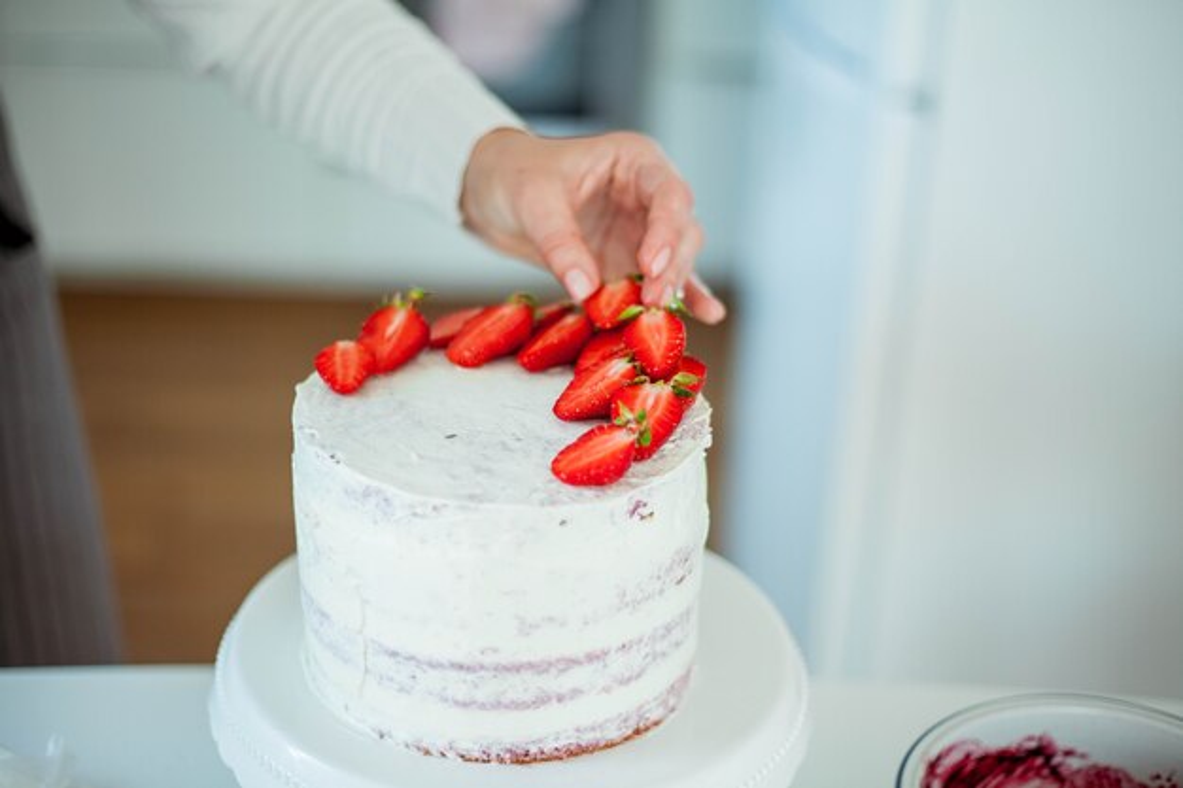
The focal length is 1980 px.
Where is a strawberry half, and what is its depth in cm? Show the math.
Location: (494, 333)
Edges: (448, 359), (533, 307)
Size in pixels = sqrt((533 - 448)^2 + (359 - 307)^2) = 100 px
Real size ≈ 3.9 cm
Depth = focal length * real size / size in pixels = 1980 * 3.9 / 100 = 77.2 cm
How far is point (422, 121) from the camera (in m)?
0.897
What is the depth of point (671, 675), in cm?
71.4
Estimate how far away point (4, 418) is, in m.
0.931
